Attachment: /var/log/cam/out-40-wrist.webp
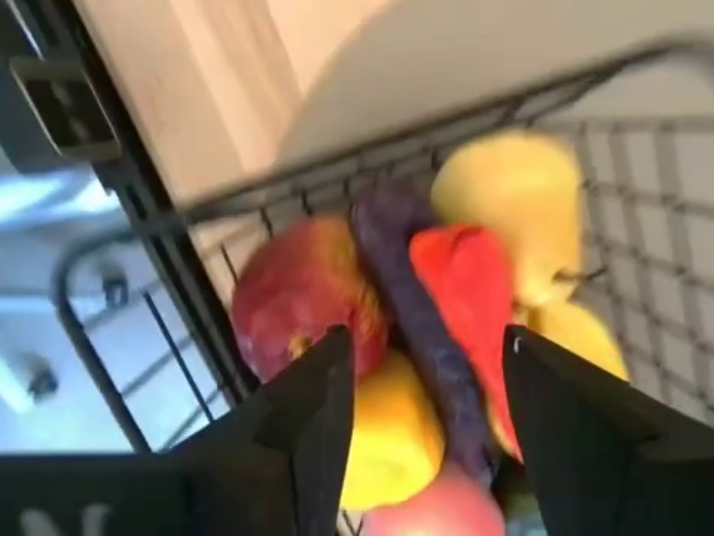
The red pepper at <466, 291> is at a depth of seven inches.
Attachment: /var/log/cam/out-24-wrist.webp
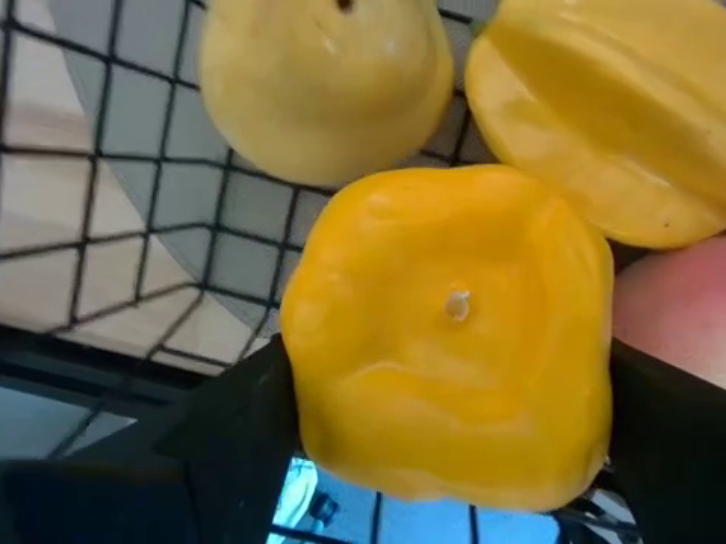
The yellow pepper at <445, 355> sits four inches from the camera.
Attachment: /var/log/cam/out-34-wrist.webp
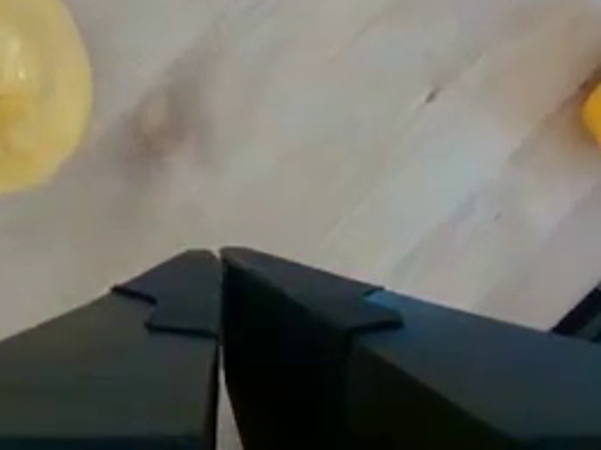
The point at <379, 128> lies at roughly thirteen inches from the camera.
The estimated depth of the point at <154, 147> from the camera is twelve inches.
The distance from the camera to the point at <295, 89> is twelve inches.
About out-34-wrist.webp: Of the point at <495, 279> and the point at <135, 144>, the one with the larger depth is the point at <495, 279>.
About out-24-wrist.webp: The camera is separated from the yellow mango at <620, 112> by five inches.
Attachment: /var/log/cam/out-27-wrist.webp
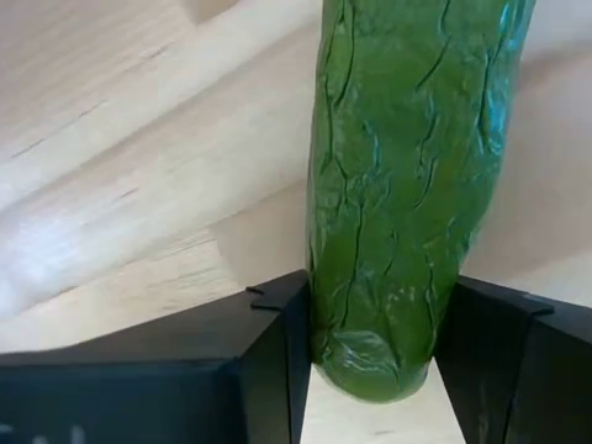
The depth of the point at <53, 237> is five inches.
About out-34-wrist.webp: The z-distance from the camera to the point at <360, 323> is three inches.
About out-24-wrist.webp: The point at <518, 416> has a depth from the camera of three inches.
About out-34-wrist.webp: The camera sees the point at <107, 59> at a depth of eleven inches.
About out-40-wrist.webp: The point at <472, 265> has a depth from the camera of seven inches.
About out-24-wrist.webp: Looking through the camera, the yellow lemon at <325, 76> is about five inches away.
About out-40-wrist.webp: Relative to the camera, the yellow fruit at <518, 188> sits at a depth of eight inches.
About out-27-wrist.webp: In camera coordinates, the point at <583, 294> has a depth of four inches.
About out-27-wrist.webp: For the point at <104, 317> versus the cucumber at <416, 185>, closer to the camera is the cucumber at <416, 185>.
